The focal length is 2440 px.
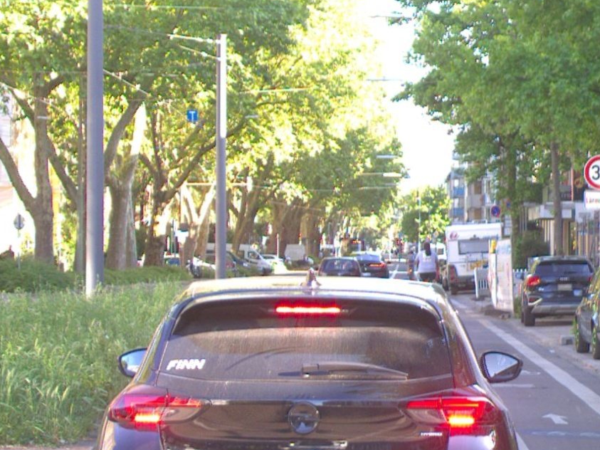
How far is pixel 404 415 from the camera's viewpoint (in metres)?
8.97

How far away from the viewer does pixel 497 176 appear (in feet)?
261

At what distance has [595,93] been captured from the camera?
41387 mm

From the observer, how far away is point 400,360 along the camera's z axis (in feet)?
30.0

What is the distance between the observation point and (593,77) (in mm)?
41689

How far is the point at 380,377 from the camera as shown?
903 cm

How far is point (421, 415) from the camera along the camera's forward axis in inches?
353

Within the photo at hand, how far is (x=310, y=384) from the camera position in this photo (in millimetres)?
8996
